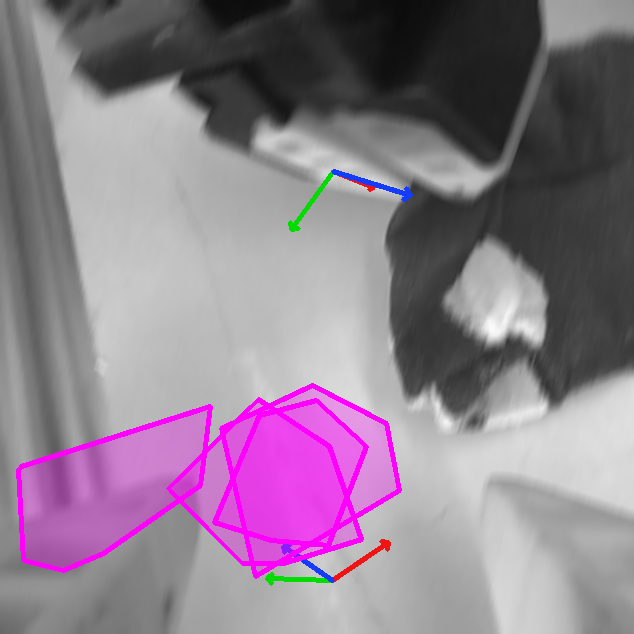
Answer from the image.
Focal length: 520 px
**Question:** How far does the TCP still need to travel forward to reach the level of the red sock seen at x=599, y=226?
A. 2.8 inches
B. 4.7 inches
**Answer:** A

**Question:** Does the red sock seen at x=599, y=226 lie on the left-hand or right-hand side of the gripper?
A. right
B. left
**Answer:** A

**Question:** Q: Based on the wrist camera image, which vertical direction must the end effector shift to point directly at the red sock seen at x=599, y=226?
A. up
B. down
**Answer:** A

